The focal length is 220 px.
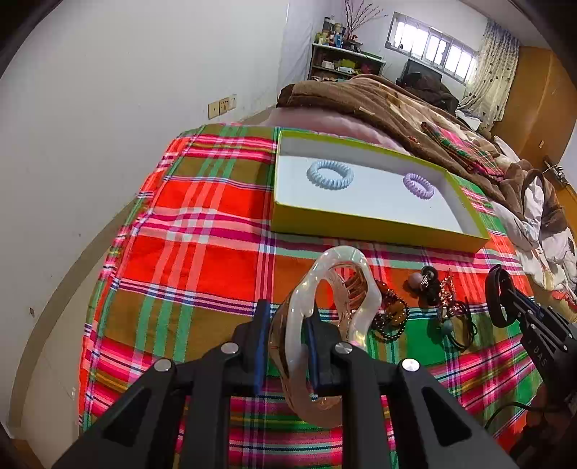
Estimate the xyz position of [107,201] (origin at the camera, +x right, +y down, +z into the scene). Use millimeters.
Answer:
(-680, -179, 637)

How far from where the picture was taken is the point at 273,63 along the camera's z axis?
1180 mm

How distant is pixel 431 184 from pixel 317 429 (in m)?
0.36

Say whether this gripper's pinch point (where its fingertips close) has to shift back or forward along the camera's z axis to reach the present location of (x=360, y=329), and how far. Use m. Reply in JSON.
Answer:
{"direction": "back", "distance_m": 0.033}

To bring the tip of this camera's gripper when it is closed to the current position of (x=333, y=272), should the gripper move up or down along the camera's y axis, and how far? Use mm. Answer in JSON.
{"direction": "up", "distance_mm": 22}

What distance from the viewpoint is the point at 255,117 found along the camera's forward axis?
4.501ft

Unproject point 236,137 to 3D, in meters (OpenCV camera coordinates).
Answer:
(-0.072, -0.163, 0.294)

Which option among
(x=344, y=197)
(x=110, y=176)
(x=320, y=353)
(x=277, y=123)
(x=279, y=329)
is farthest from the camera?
(x=110, y=176)

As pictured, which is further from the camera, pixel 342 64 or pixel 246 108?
pixel 342 64

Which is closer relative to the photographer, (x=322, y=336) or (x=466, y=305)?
(x=322, y=336)

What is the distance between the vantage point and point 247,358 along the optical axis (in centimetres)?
7.2

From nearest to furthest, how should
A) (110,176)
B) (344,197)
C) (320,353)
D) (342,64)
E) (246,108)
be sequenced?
(320,353) → (344,197) → (110,176) → (246,108) → (342,64)

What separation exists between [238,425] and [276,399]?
3.1 centimetres

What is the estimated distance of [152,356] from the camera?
0.12 m

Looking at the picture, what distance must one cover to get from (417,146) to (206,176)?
0.50 meters

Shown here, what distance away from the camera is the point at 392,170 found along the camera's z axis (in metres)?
0.29

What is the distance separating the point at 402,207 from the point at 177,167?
0.28m

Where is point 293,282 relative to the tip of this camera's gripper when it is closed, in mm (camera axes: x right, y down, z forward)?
(6, -8, 39)

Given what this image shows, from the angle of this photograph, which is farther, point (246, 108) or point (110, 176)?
point (246, 108)

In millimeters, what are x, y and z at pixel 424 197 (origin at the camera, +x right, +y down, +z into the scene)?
(195, -70, 261)

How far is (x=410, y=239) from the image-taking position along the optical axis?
0.20 m

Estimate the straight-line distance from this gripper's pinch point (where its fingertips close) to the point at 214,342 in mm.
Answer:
55

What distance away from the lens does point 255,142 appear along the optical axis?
28.9 centimetres

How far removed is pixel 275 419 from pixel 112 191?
90.5cm

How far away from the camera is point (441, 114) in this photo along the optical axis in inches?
45.10

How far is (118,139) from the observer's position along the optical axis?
558 mm

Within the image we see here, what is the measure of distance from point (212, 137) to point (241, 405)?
32.5 centimetres
